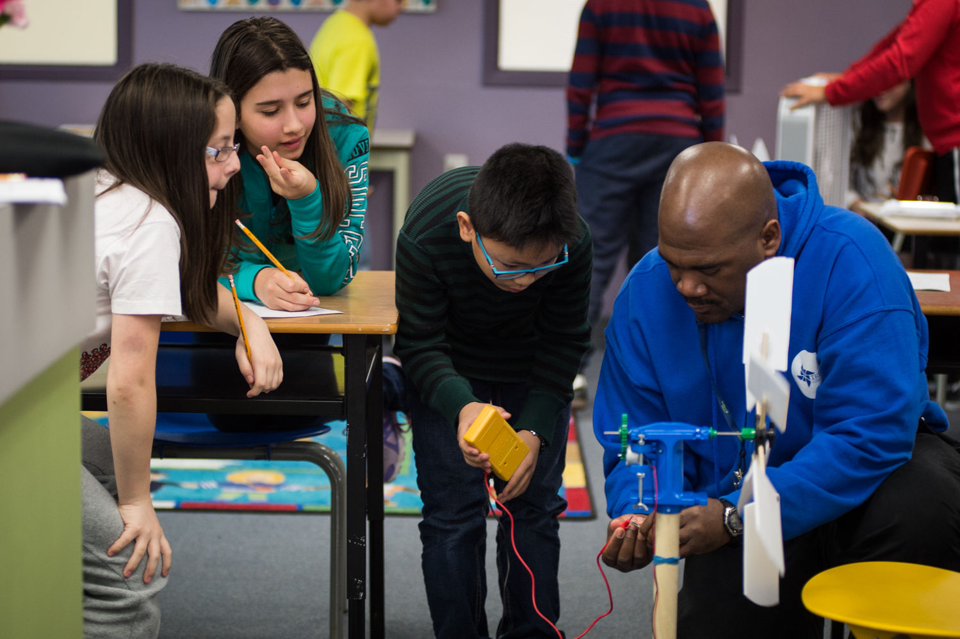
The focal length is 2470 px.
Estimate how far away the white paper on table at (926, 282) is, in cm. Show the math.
Edge pixels: (910, 280), (949, 282)
Actual size ≈ 6.7 cm
Size in pixels = √((949 − 910)² + (282 − 280)²) = 39 px
Distance = focal length × actual size / size in pixels = 2470 × 6.7 / 39 = 424.3 cm
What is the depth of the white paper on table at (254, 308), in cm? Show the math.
Edge pixels: (162, 318), (343, 313)
Actual size ≈ 27.0 cm
Size in pixels = √((343 − 162)² + (318 − 313)²) = 181 px
Distance = focal length × actual size / size in pixels = 2470 × 27.0 / 181 = 368.5 cm
